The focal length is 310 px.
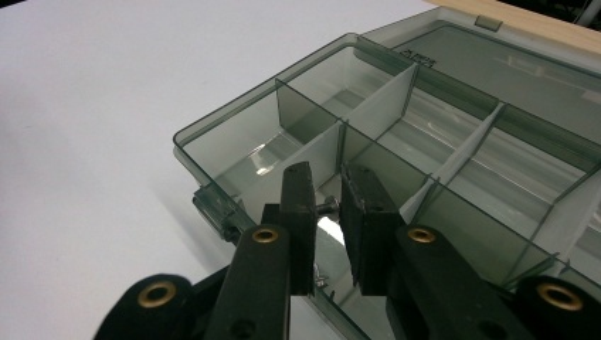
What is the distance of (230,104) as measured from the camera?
0.15 metres

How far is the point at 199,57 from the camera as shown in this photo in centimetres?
25.4

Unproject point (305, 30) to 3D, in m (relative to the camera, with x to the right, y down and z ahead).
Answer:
(0.006, -0.126, 0.276)

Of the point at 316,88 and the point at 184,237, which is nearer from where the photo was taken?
the point at 184,237

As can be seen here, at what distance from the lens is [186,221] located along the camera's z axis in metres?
0.16

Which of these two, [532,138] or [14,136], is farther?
[14,136]

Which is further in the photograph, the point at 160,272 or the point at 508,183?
the point at 508,183

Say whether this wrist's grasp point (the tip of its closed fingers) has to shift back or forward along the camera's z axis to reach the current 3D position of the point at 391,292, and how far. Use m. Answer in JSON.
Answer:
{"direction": "back", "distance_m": 0.035}

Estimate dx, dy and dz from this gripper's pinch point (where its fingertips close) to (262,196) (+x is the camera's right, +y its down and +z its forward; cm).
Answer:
(-2.2, 0.1, 0.1)

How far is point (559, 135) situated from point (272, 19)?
0.797ft

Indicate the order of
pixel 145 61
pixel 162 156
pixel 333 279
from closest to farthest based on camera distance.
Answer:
pixel 333 279 → pixel 162 156 → pixel 145 61

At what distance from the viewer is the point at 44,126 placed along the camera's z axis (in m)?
0.21

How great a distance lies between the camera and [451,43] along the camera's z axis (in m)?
0.24

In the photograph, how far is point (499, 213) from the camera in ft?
0.51

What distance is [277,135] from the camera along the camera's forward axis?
0.19 metres

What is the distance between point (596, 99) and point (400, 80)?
0.15m

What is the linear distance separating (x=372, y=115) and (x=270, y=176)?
0.263ft

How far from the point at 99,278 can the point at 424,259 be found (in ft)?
0.49

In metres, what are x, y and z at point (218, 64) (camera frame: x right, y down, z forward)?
(-0.064, -0.085, 0.247)

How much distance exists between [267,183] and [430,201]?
71mm

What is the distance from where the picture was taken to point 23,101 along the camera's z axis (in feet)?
0.74

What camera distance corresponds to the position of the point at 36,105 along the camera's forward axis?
8.73 inches

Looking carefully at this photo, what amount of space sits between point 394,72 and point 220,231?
0.14m

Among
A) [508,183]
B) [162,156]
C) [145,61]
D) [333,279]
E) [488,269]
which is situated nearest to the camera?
[488,269]

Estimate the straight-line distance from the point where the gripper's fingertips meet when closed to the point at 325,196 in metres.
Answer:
0.05

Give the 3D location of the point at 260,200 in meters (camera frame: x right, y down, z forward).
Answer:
(-0.015, 0.011, 0.116)

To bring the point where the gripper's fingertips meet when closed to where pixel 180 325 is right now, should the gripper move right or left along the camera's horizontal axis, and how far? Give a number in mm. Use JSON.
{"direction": "left", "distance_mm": 30}
